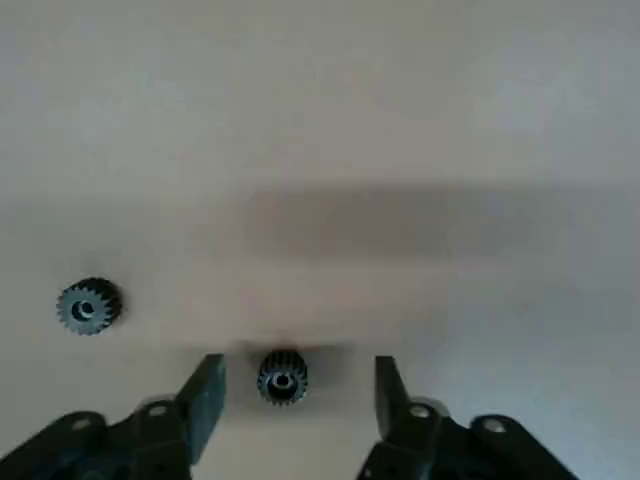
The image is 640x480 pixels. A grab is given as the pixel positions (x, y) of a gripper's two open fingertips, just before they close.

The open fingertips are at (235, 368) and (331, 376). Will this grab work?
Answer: Yes

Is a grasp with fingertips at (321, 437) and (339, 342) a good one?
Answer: No

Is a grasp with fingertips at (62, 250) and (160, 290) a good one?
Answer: No

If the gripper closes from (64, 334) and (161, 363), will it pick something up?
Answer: No

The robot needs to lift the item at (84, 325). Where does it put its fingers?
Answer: [[60, 259], [127, 343]]

